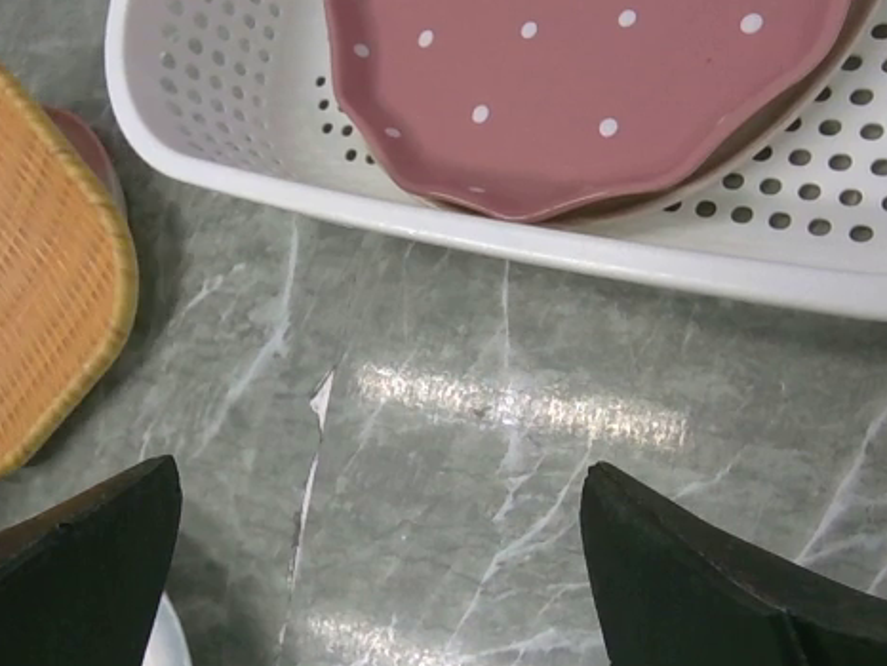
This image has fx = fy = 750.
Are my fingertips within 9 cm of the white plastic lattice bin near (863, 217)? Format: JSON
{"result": false}

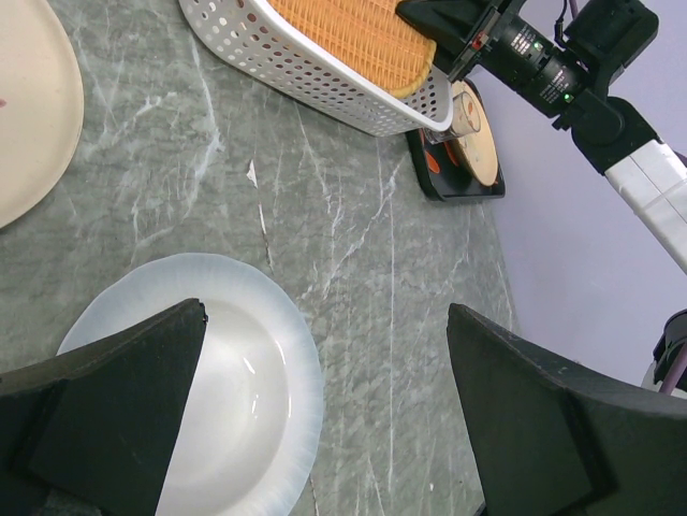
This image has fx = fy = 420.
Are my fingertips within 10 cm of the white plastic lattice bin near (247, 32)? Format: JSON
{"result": false}

